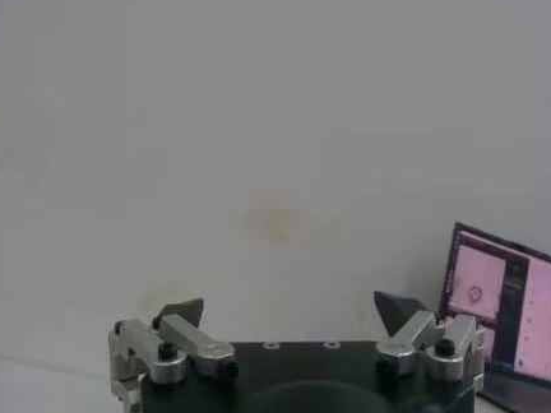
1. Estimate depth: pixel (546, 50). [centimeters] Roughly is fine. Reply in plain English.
Measured from the camera, pixel (546, 50) is 90 cm away.
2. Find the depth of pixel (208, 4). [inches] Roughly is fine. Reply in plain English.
The distance from the camera to pixel (208, 4) is 29 in.
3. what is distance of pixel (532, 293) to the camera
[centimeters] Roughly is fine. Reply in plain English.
In camera coordinates, pixel (532, 293) has a depth of 79 cm.
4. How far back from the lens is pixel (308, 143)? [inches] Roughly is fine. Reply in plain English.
Pixel (308, 143) has a depth from the camera of 30 in.
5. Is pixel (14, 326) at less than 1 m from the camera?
yes
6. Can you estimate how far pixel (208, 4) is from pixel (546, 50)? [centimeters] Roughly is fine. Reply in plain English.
The vector from pixel (546, 50) to pixel (208, 4) has a length of 72 cm.
